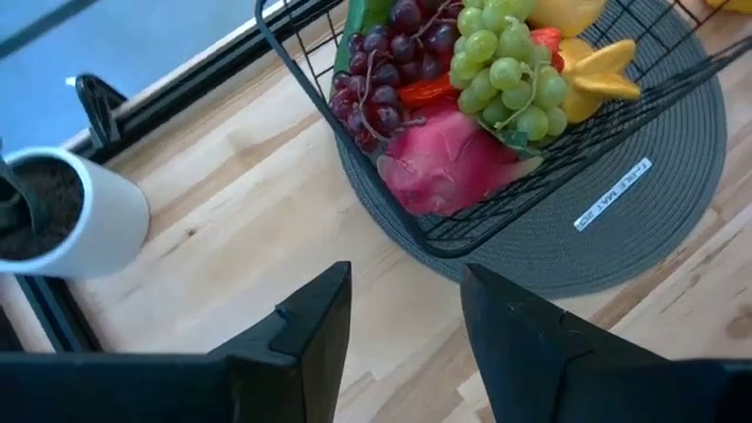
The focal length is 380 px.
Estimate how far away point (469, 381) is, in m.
0.316
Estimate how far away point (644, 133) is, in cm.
36.0
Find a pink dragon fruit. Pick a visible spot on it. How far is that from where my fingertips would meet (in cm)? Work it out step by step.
Where the fingertips would meet: pixel (413, 281), depth ≈ 11.0 cm
Pink dragon fruit: pixel (452, 165), depth ≈ 26.6 cm
Ahead = object depth - fingertip depth = 26.6 - 11.0 = 15.6 cm
Right of the fingertips ≈ 4.2 cm
Down from the fingertips ≈ -5.4 cm
Straight-line distance = sqrt(ahead^2 + right^2 + down^2) = sqrt(15.6^2 + 4.2^2 + (-5.4)^2) = 17.0 cm
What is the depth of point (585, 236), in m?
0.339
